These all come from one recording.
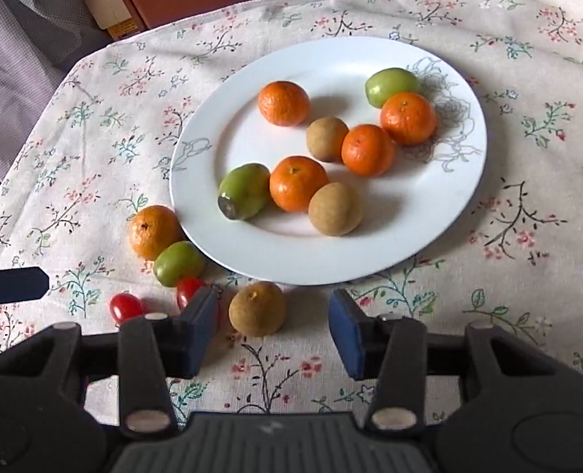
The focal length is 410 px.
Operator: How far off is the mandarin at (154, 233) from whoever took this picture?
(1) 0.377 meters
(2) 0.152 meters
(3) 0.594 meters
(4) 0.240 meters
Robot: (4)
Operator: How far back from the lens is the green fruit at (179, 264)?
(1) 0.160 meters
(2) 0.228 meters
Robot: (2)
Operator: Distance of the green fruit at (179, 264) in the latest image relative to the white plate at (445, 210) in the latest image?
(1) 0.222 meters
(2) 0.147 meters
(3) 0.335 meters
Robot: (2)
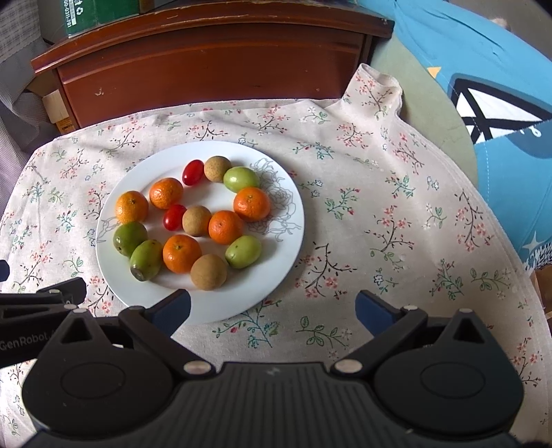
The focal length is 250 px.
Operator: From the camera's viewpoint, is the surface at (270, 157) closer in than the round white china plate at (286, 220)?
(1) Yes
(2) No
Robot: (2)
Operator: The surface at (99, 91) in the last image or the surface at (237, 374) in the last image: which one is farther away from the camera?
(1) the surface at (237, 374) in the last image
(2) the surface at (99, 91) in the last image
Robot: (2)
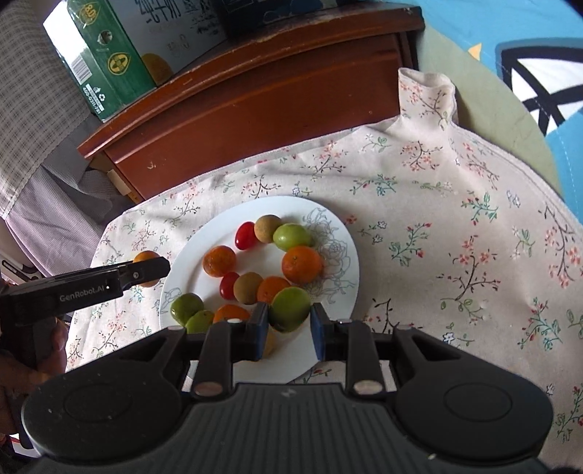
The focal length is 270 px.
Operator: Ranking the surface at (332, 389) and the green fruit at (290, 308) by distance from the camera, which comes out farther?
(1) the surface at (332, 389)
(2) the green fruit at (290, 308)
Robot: (2)
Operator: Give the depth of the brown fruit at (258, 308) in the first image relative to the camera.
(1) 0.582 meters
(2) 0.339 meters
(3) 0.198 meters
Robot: (3)
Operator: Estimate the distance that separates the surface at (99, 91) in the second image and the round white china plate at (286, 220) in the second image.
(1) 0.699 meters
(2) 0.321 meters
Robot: (2)
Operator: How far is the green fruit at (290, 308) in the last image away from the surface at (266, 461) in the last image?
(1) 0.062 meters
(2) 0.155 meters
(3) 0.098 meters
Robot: (3)
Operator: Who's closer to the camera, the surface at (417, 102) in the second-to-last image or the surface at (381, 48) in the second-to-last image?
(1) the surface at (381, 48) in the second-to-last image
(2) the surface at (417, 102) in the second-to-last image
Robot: (2)
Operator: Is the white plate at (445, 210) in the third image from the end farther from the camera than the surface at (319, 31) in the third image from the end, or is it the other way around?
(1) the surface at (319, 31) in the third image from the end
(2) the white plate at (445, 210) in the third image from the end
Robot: (1)
